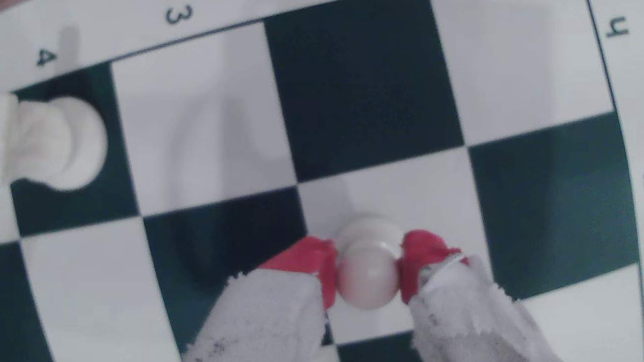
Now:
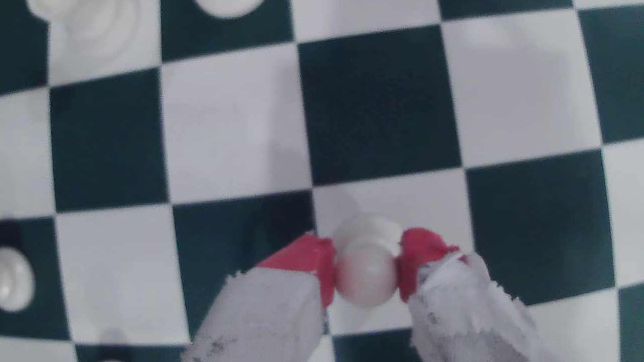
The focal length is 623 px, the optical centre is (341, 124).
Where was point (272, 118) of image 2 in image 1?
[131, 296]
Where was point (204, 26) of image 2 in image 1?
[50, 196]
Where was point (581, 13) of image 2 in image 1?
[474, 150]
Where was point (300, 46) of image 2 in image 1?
[145, 219]
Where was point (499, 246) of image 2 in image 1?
out of view
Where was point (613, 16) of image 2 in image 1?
[516, 148]
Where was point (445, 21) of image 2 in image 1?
[302, 181]
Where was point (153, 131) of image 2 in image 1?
[28, 304]
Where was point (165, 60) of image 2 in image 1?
[22, 232]
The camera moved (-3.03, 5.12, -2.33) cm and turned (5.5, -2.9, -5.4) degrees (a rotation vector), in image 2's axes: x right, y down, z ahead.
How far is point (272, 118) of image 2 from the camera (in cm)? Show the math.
Match in image 1: (131, 296)
Lens distortion: too large to triangulate
Depth by eye ~ 15.6 cm
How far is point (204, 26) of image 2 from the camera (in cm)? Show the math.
Match in image 1: (50, 196)
Lens distortion: too large to triangulate
Depth by eye ~ 16.2 cm
